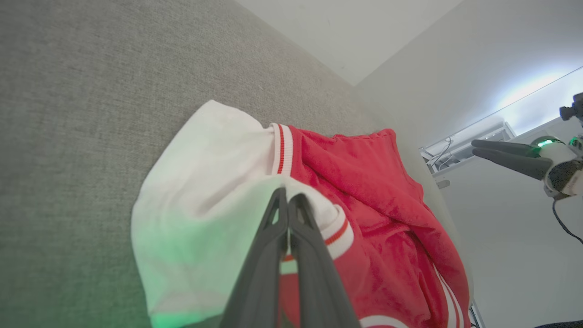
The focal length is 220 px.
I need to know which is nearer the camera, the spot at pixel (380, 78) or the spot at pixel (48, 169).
spot at pixel (48, 169)
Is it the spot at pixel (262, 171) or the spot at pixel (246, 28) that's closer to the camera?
spot at pixel (262, 171)
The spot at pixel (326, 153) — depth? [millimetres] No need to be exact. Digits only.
191
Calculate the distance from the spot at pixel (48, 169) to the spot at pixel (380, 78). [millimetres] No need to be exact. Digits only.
891
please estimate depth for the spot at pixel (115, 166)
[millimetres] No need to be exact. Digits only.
101
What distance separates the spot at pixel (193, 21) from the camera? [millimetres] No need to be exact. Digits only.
181
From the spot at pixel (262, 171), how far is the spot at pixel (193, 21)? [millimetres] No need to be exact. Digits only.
146
